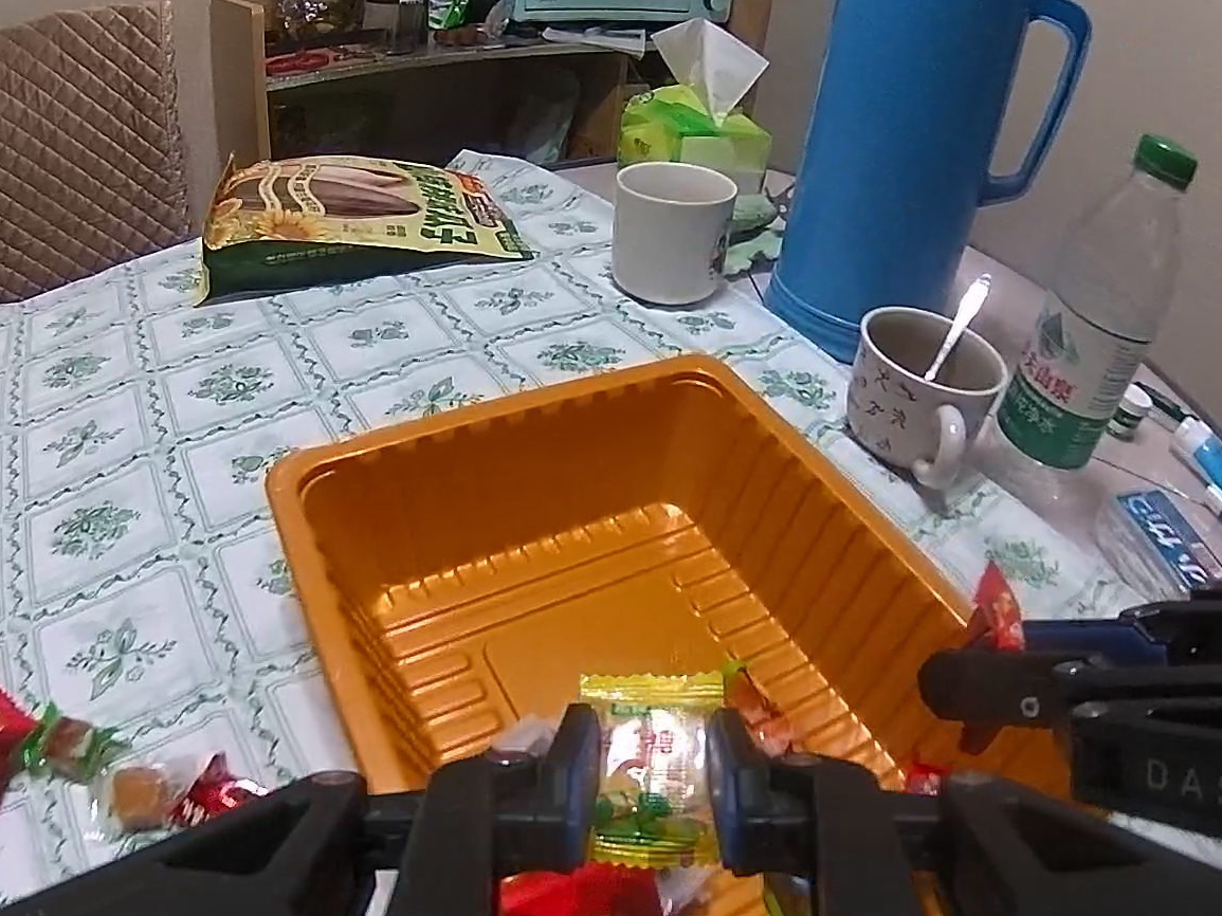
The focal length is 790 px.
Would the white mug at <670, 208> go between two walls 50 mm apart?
no
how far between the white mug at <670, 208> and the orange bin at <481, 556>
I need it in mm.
268
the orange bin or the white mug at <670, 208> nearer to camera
orange bin
